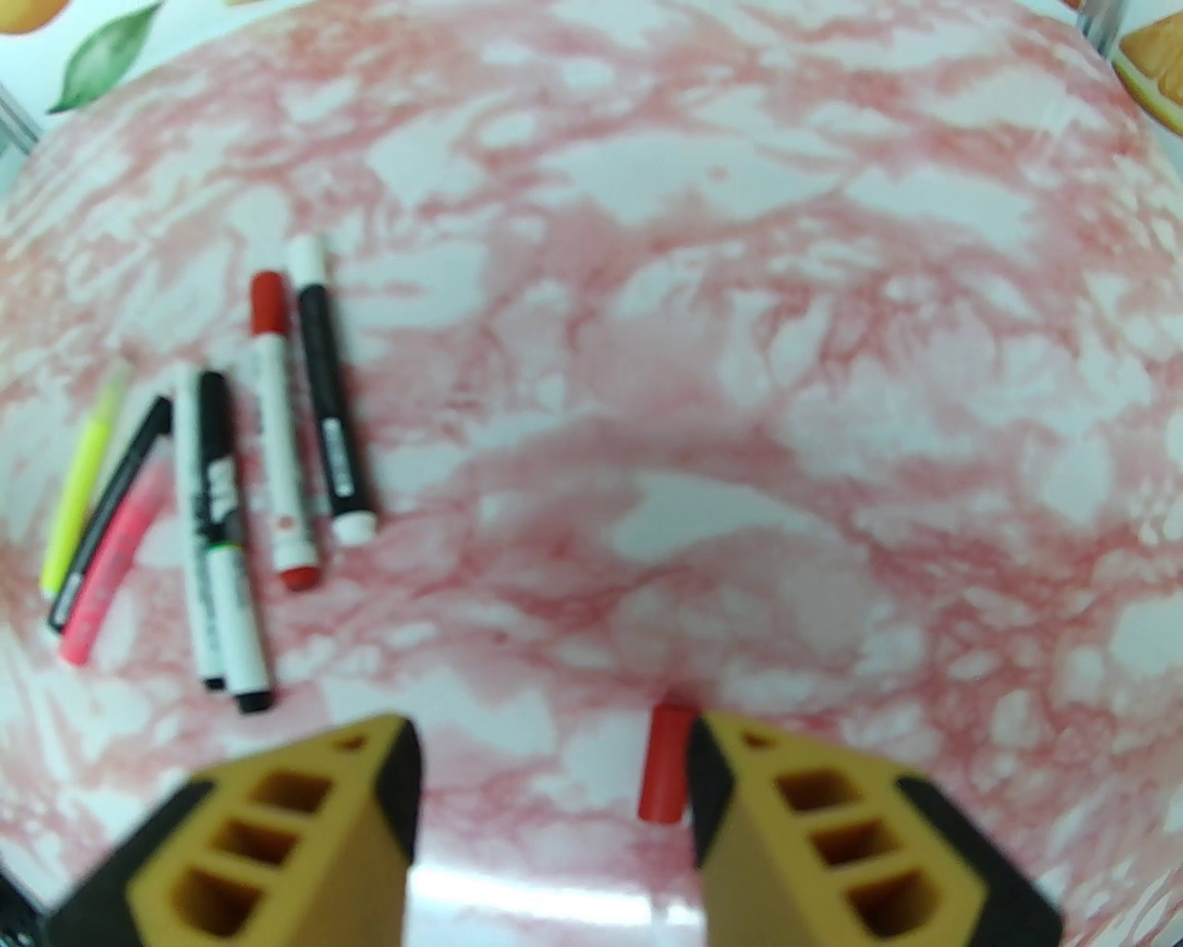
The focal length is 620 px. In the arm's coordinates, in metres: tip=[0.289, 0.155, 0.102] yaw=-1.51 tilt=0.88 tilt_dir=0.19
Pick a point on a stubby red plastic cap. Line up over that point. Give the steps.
Stubby red plastic cap: at (668, 764)
Spot straight below the gripper: (614, 719)
Offset right in the picture ~ 0.017 m
Offset up in the picture ~ -0.014 m
Picture right, in the arm's axes = (cos(yaw), sin(yaw)) = (cos(-1.51), sin(-1.51)) = (0.061, -0.998)
Picture up, in the arm's axes = (-sin(yaw), cos(yaw)) = (0.998, 0.061)
Move = offset right * picture right + offset up * picture up = 0.017 * (0.061, -0.998) + (-0.014) * (0.998, 0.061) = (-0.013, -0.018) m
Target = tip + move = (0.289, 0.155) + (-0.013, -0.018) = (0.276, 0.137) m
Length of the move = sqrt((-0.013)**2 + (-0.018)**2) = 0.022 m
Already lined up (within 0.02 m)? 0.022 >= 0.02, so no
